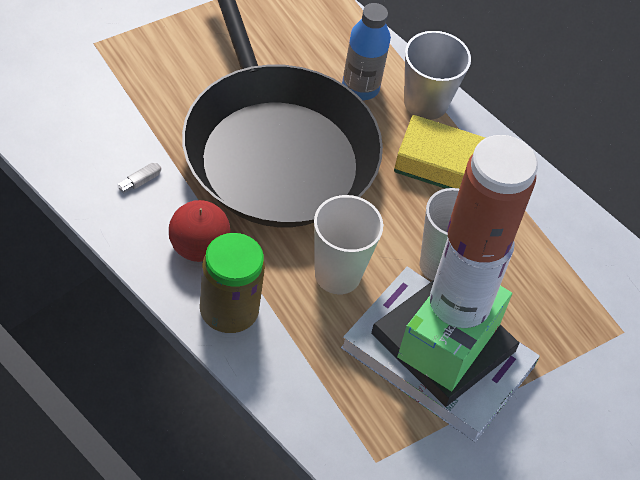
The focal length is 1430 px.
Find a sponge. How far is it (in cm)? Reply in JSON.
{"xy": [435, 152], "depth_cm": 172.8}
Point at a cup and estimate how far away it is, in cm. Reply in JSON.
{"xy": [344, 232], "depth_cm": 163.6}
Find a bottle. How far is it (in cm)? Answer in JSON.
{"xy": [367, 52], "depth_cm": 174.1}
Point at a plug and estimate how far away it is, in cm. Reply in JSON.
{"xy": [140, 177], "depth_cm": 169.2}
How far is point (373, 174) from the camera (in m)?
1.69
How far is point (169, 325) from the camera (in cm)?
159.4
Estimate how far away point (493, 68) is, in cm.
311.0
